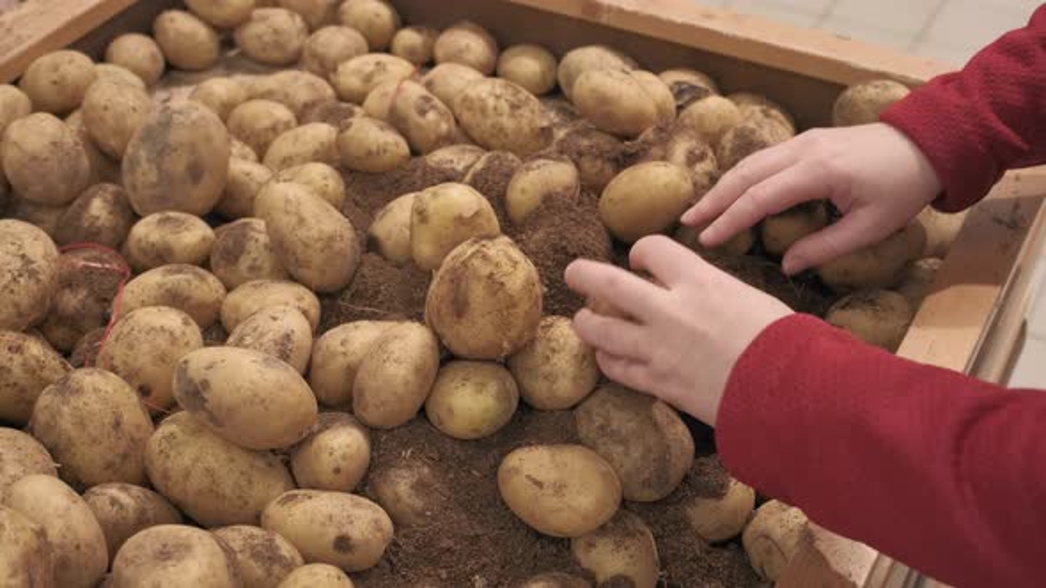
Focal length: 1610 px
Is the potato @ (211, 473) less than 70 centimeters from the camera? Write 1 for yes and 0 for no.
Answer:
0
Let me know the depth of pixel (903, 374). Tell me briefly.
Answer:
Somewhere near 85.4 centimeters.
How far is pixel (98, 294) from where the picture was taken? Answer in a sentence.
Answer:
Pixel (98, 294) sits about 112.8 centimeters away.
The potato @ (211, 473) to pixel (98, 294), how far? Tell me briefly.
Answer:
Looks like 21.0 centimeters.
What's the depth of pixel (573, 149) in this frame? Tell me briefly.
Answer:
Depth: 118.0 centimeters.
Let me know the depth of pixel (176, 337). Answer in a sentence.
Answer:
The camera is 104.9 centimeters from pixel (176, 337).
